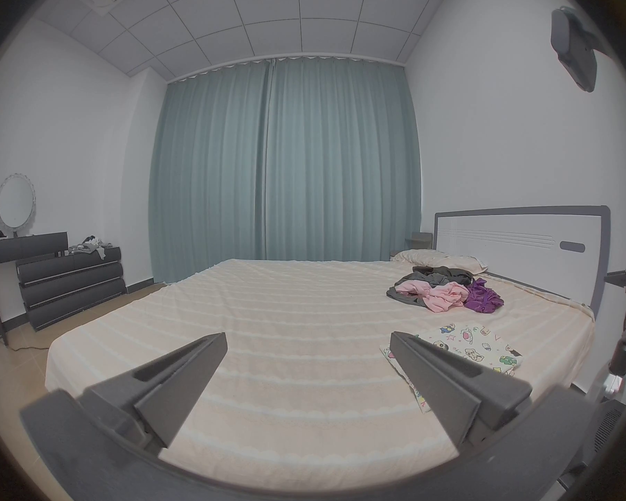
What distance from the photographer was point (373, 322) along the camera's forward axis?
21.32 inches

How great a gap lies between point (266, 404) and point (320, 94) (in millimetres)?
2492

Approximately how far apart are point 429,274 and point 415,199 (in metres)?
1.41

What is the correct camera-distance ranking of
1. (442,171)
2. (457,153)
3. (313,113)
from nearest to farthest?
1. (457,153)
2. (442,171)
3. (313,113)

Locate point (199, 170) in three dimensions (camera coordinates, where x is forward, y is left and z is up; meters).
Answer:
(1.713, 1.288, 0.913)

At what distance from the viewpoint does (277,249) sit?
6.062 feet

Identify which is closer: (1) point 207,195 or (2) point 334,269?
(2) point 334,269

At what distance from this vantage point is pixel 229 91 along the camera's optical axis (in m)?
1.60

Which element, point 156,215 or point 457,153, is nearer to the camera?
point 457,153

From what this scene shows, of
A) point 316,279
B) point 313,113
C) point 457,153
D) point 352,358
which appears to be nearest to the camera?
point 352,358

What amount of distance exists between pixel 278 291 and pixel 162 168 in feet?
7.47

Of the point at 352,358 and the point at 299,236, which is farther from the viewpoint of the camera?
the point at 299,236

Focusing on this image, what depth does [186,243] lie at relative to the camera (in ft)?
5.92

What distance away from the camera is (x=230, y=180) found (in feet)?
5.71

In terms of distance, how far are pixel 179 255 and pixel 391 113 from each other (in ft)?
9.92

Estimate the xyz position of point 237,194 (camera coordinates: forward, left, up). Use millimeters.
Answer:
(1759, 799, 594)

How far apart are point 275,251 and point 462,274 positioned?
62.58 inches

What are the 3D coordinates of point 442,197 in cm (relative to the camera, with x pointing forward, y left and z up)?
(147.4, -124.6, 50.8)

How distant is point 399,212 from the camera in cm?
187.8

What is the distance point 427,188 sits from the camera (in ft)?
5.55

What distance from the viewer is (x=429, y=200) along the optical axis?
5.487 feet

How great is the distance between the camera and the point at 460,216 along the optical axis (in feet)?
4.02

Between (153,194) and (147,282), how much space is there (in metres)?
1.13
